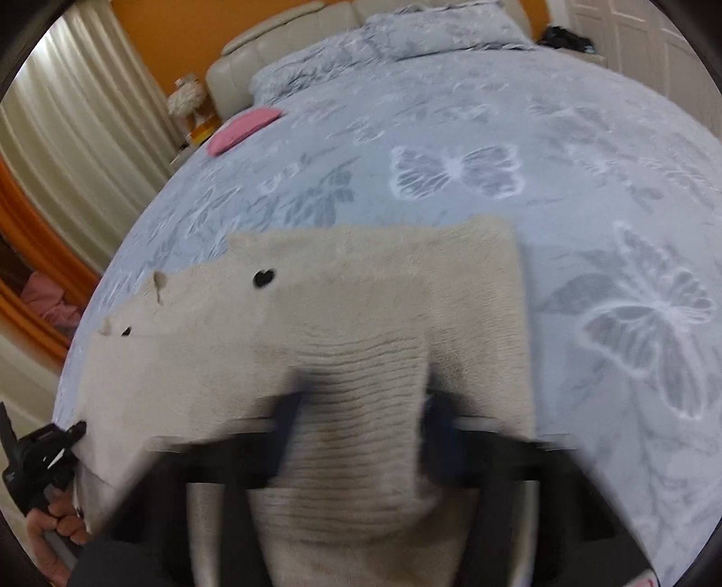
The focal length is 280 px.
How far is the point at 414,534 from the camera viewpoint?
7.6cm

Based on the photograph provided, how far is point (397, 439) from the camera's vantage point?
96 mm

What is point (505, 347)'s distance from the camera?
0.104 m

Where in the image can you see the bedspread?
(587,158)

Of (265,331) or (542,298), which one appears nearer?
(542,298)

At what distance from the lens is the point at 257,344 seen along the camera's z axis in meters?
0.156

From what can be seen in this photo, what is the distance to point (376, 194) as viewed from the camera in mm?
226

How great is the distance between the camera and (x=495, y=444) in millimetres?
65

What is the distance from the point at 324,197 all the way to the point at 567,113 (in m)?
0.357

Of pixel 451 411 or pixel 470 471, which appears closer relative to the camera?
pixel 470 471

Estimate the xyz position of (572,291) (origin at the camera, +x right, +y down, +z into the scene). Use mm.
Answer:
(115, -7, 122)

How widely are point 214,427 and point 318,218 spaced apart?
0.183 metres

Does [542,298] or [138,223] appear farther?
[138,223]

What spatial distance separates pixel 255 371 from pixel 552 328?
0.160m

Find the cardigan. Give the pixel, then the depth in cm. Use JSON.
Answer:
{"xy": [361, 294], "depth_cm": 14.2}

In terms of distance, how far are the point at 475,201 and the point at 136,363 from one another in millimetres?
331

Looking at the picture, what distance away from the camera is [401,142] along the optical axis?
0.277m

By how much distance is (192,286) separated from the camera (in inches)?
9.25

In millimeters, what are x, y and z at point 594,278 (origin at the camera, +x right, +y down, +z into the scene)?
(133, -15, 120)
